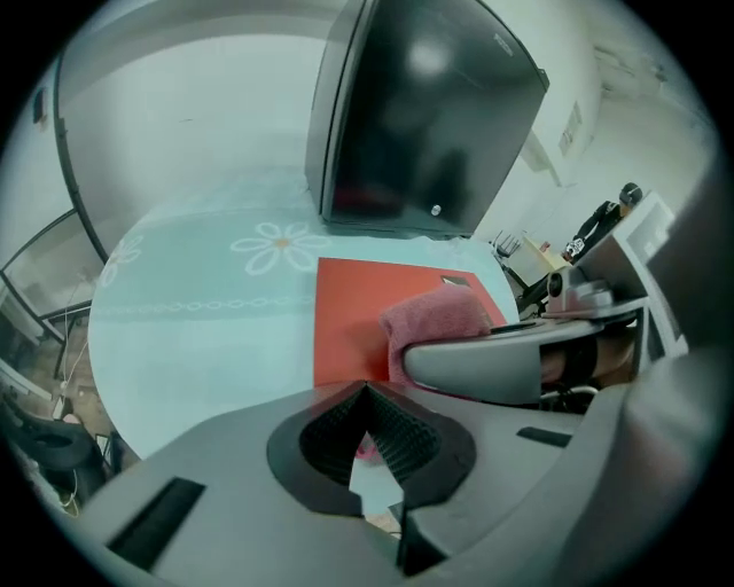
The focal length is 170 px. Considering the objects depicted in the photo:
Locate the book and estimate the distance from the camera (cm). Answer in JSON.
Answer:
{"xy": [356, 311], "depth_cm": 16.1}

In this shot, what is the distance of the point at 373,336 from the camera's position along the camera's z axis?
5.80 inches

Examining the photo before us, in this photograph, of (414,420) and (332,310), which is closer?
(414,420)

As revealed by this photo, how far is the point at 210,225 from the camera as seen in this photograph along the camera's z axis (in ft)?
0.813

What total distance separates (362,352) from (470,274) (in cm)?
22.4

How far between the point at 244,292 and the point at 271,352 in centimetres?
8.5

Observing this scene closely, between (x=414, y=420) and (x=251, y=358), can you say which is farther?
(x=251, y=358)

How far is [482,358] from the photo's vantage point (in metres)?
0.065

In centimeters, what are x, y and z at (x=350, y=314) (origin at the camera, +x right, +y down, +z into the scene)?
(-1.4, 1.9, 15.7)

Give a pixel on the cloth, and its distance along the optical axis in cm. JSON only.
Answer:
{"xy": [438, 313], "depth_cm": 9.5}

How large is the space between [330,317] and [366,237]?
0.212 metres

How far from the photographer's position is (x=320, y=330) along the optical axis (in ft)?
0.454

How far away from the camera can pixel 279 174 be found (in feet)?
1.571

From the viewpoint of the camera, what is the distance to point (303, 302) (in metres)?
0.191

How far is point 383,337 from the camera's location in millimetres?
149

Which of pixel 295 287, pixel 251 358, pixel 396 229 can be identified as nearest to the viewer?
pixel 251 358

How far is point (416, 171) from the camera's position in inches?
9.31

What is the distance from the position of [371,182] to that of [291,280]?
0.601ft

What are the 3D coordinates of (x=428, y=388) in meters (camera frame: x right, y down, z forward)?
(0.035, 0.053, 0.087)
